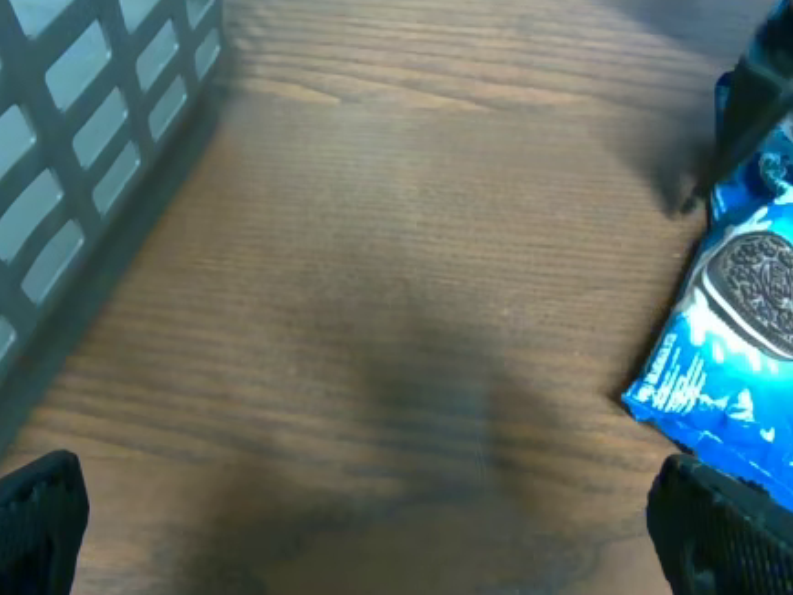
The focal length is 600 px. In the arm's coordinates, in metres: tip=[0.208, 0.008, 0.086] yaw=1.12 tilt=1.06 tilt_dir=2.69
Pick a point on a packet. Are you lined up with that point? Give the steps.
Packet: pixel (729, 386)
Spot straight below the gripper: (356, 579)
Error right in the image ≈ 0.118 m
Error up in the image ≈ 0.052 m
Image right, in the arm's axes = (cos(yaw), sin(yaw)) = (cos(1.12), sin(1.12)) = (0.436, 0.900)
Image up, in the arm's axes = (-sin(yaw), cos(yaw)) = (-0.900, 0.436)
Move = error right × image right + error up × image up = 0.118 × (0.436, 0.900) + 0.052 × (-0.900, 0.436) = (0.005, 0.129) m
Goal = tip + move = (0.208, 0.008) + (0.005, 0.129) = (0.213, 0.137) m
Length of the move = √(0.005² + 0.129²) = 0.129 m
Lined up (within 0.02 m)? 0.129 ≥ 0.02, so no
